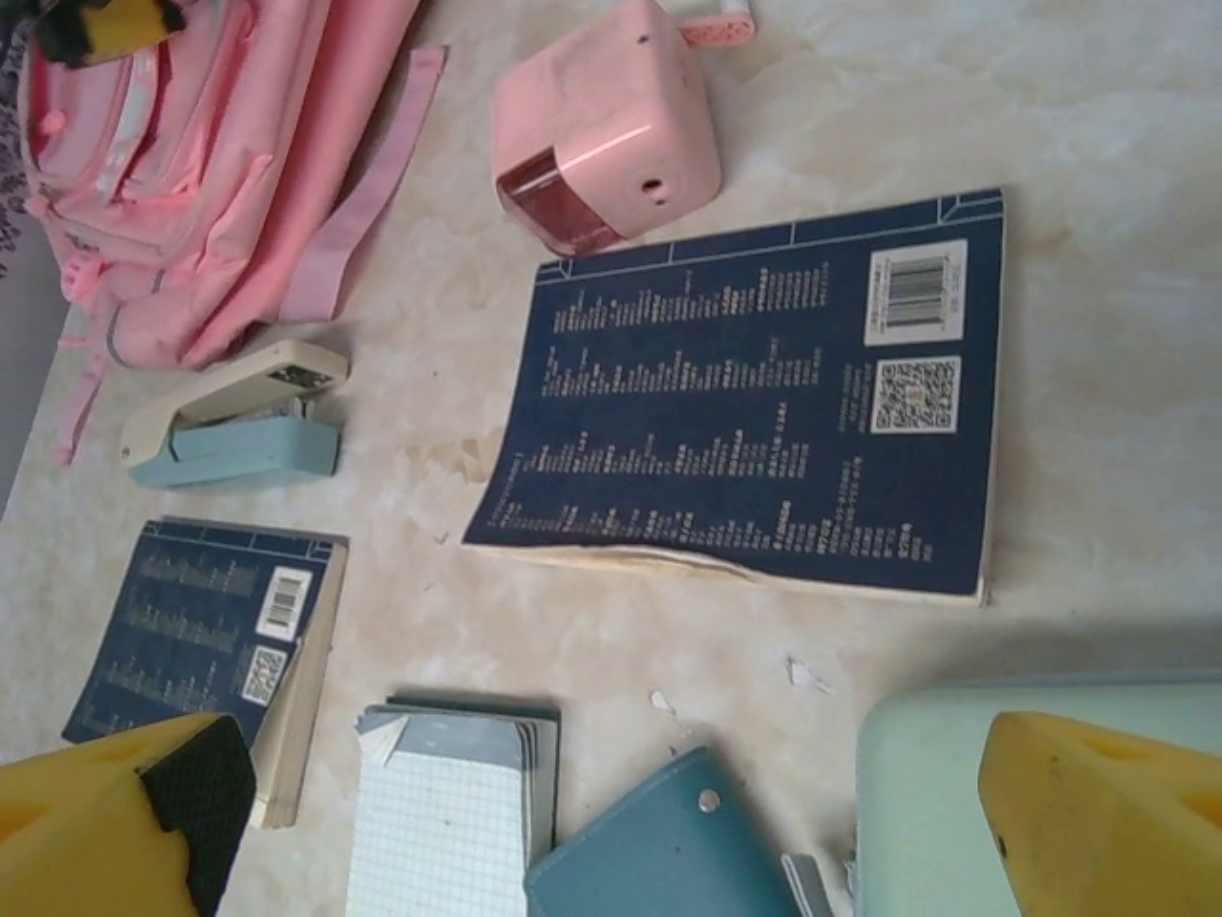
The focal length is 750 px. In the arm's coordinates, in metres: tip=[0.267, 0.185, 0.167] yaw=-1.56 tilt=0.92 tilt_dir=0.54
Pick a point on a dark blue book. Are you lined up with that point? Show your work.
Dark blue book: at (760, 405)
Going straight down, the gripper lands at: (872, 726)
Gap right in the picture ~ -0.032 m
Gap up in the picture ~ 0.101 m
Picture right, in the arm's axes = (cos(yaw), sin(yaw)) = (cos(-1.56), sin(-1.56)) = (0.011, -1.000)
Picture up, in the arm's axes = (-sin(yaw), cos(yaw)) = (1.000, 0.011)
Move = gap right * picture right + gap up * picture up = -0.032 * (0.011, -1.000) + 0.101 * (1.000, 0.011) = (0.101, 0.033) m
Goal = tip + move = (0.267, 0.185) + (0.101, 0.033) = (0.368, 0.218) m
Length of the move = sqrt(0.101**2 + 0.033**2) = 0.106 m
Lined up (within 0.02 m)? 0.106 >= 0.02, so no
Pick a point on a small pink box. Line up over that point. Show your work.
Small pink box: at (604, 144)
Going straight down, the gripper lands at: (872, 726)
Gap right in the picture ~ -0.066 m
Gap up in the picture ~ 0.194 m
Picture right, in the arm's axes = (cos(yaw), sin(yaw)) = (cos(-1.56), sin(-1.56)) = (0.011, -1.000)
Picture up, in the arm's axes = (-sin(yaw), cos(yaw)) = (1.000, 0.011)
Move = gap right * picture right + gap up * picture up = -0.066 * (0.011, -1.000) + 0.194 * (1.000, 0.011) = (0.193, 0.068) m
Goal = tip + move = (0.267, 0.185) + (0.193, 0.068) = (0.460, 0.253) m
Length of the move = sqrt(0.193**2 + 0.068**2) = 0.205 m
Lined up before the move (within 0.02 m)? 0.205 >= 0.02, so no
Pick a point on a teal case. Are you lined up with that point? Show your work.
Teal case: at (655, 858)
Going straight down, the gripper lands at: (872, 726)
Gap right in the picture ~ -0.073 m
Gap up in the picture ~ -0.040 m
Picture right, in the arm's axes = (cos(yaw), sin(yaw)) = (cos(-1.56), sin(-1.56)) = (0.011, -1.000)
Picture up, in the arm's axes = (-sin(yaw), cos(yaw)) = (1.000, 0.011)
Move = gap right * picture right + gap up * picture up = -0.073 * (0.011, -1.000) + (-0.040) * (1.000, 0.011) = (-0.041, 0.073) m
Goal = tip + move = (0.267, 0.185) + (-0.041, 0.073) = (0.226, 0.258) m
Length of the move = sqrt((-0.041)**2 + 0.073**2) = 0.084 m
Lined up (within 0.02 m)? 0.084 >= 0.02, so no
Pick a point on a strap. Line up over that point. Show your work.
Strap: at (312, 300)
Going straight down, the gripper lands at: (872, 726)
Gap right in the picture ~ -0.293 m
Gap up in the picture ~ 0.223 m
Picture right, in the arm's axes = (cos(yaw), sin(yaw)) = (cos(-1.56), sin(-1.56)) = (0.011, -1.000)
Picture up, in the arm's axes = (-sin(yaw), cos(yaw)) = (1.000, 0.011)
Move = gap right * picture right + gap up * picture up = -0.293 * (0.011, -1.000) + 0.223 * (1.000, 0.011) = (0.220, 0.295) m
Goal = tip + move = (0.267, 0.185) + (0.220, 0.295) = (0.487, 0.480) m
Length of the move = sqrt(0.220**2 + 0.295**2) = 0.368 m
Lined up before the move (within 0.02 m)? 0.368 >= 0.02, so no
